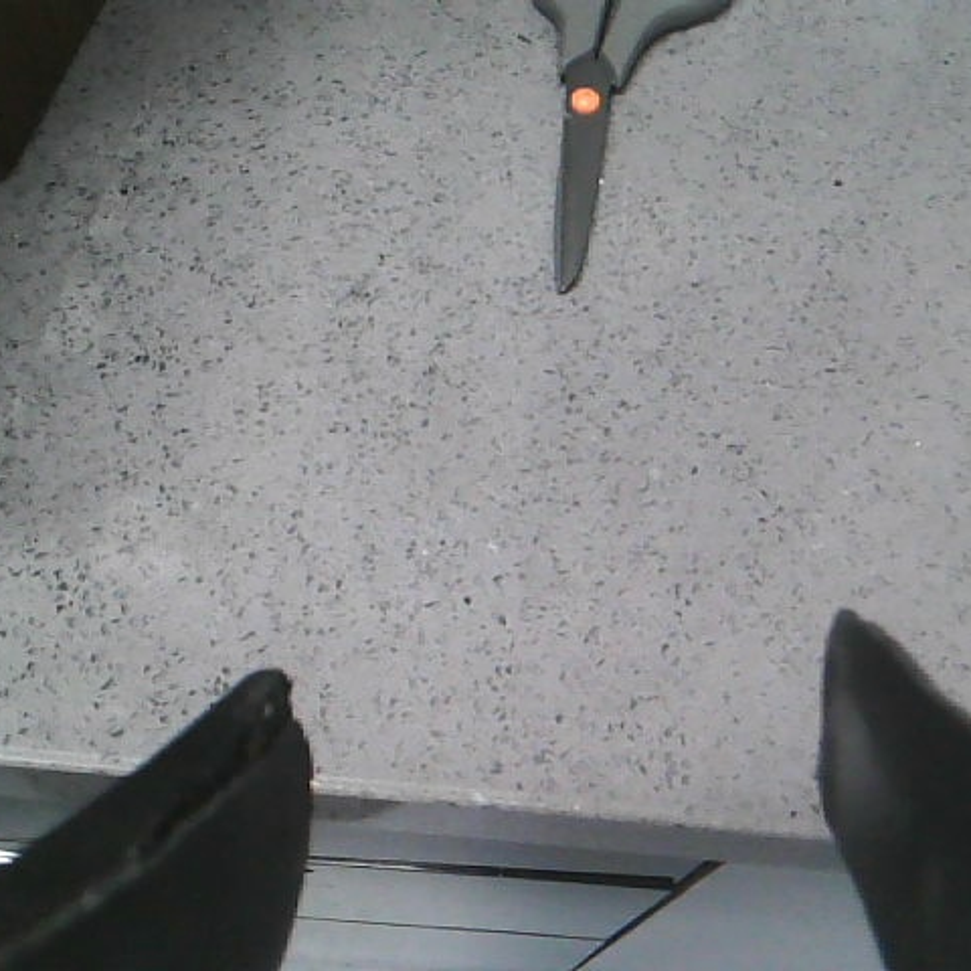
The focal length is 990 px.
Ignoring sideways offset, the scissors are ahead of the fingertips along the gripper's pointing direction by 12 inches.
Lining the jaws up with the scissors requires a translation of 1 inch to the right and 3 inches up.
